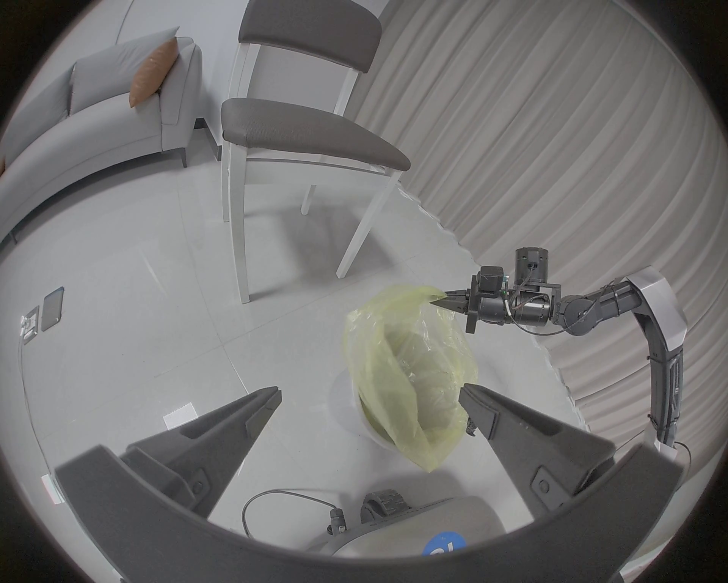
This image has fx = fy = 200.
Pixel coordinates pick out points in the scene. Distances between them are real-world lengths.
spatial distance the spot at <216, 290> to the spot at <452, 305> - 0.60 m.
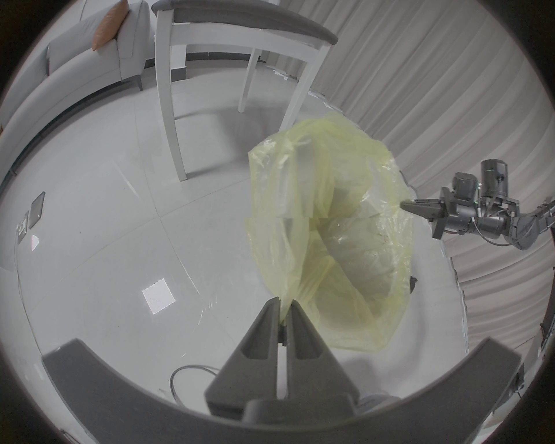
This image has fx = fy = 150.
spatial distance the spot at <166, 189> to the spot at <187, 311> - 0.34 m.
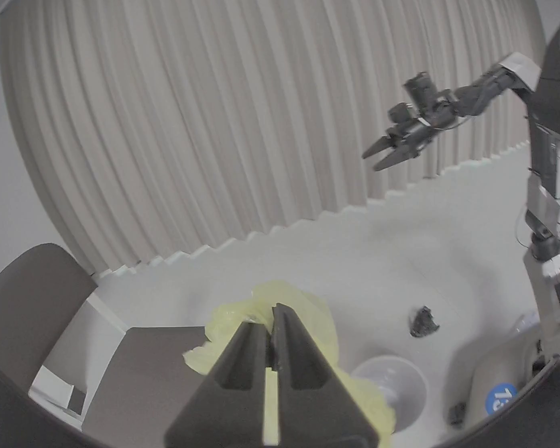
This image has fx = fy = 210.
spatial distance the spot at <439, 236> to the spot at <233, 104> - 1.51 m.
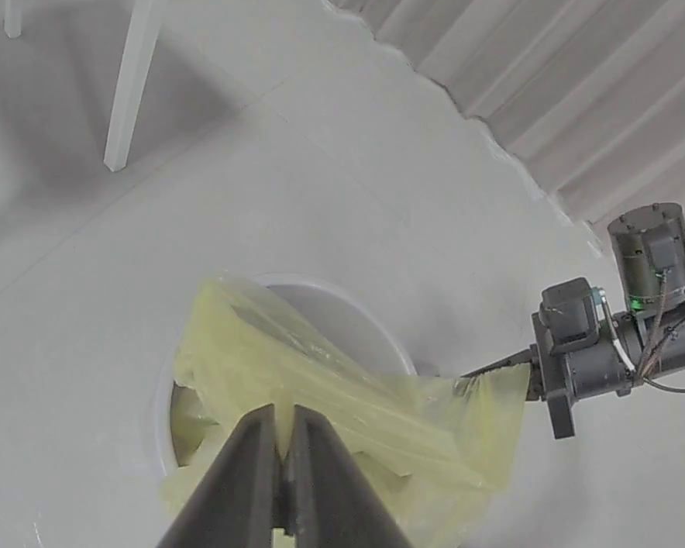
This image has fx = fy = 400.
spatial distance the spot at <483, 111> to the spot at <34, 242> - 1.36 m.
